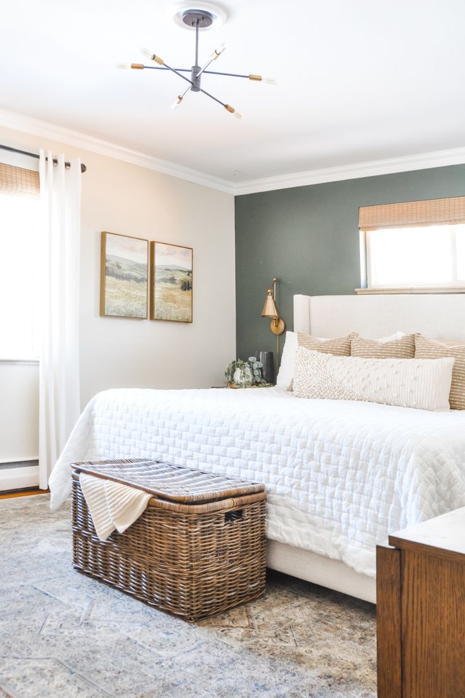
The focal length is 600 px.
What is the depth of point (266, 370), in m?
5.219
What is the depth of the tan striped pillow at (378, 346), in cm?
352.1
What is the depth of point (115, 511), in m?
2.285
